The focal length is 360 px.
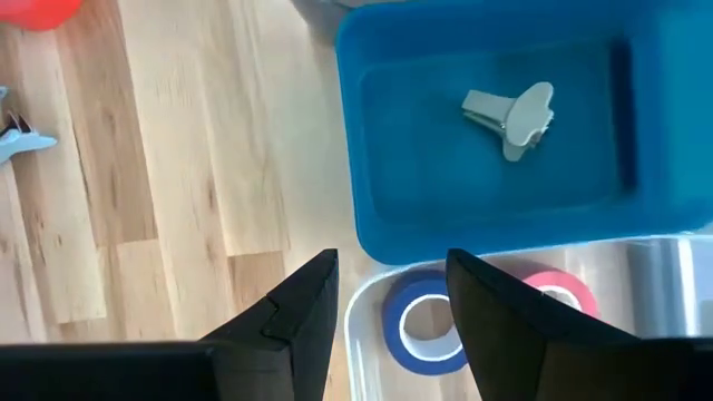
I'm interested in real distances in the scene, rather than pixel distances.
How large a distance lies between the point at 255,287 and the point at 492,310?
204mm

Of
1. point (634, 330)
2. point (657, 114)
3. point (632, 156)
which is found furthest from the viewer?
point (634, 330)

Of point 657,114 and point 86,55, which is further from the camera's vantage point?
point 86,55

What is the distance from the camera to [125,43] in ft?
0.772

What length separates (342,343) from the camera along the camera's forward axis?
0.252 m

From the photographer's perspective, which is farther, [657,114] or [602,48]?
[602,48]

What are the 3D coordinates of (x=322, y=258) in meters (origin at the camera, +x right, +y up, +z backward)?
(-0.011, -0.016, -0.096)

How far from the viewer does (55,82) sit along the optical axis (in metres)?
0.236

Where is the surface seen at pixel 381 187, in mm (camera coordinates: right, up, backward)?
(12, 9, -243)

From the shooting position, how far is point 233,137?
0.241 meters

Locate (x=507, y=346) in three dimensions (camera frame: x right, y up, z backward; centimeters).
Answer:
(2.8, -2.9, -7.0)

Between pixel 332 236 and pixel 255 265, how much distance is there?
0.057 metres

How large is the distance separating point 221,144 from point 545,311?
0.225 meters

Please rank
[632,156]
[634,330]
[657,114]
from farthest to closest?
[634,330], [632,156], [657,114]

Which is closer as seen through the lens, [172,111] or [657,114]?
[657,114]

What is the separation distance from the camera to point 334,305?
0.314 ft

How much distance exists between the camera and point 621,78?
0.755ft

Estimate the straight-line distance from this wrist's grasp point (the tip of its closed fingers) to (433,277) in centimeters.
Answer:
12.8

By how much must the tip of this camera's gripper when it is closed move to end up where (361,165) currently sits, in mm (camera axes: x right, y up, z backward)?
(-12, 42, -125)

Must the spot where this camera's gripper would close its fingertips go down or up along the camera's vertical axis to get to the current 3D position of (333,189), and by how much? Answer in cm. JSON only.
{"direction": "up", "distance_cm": 2.6}

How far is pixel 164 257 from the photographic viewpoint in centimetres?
24.5

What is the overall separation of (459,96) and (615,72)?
0.102m

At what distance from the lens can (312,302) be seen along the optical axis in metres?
0.071

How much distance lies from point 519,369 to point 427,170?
18.5cm

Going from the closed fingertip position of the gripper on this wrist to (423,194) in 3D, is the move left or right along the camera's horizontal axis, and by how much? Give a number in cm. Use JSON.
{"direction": "right", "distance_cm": 3.0}

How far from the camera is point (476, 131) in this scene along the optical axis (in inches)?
9.47

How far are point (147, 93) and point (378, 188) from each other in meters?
0.167
